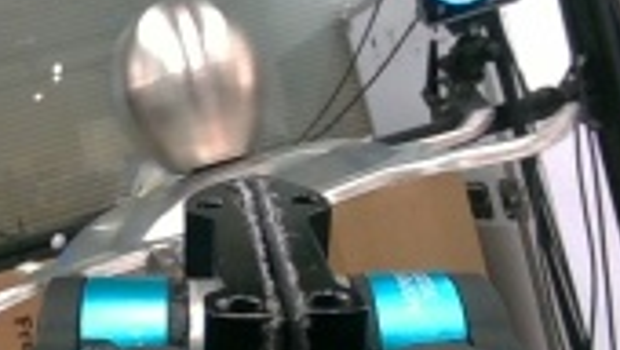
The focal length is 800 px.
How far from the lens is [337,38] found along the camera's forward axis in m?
2.812

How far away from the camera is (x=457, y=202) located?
6.600 ft

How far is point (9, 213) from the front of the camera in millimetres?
2424

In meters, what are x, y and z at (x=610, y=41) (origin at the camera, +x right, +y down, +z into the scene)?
(0.426, -0.191, 1.255)

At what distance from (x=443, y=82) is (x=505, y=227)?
1.012m

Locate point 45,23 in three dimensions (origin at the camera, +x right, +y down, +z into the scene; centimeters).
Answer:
(-85.0, -48.9, 247.1)

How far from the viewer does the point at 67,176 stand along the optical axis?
2491mm

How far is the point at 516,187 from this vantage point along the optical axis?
6.981 feet

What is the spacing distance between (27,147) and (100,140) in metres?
0.237

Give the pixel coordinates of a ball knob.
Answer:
(187, 82)

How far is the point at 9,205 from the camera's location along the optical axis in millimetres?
2424

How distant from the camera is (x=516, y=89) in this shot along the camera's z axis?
1.248 m

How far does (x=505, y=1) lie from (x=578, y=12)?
7.58 inches

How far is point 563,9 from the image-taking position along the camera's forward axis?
4.241ft
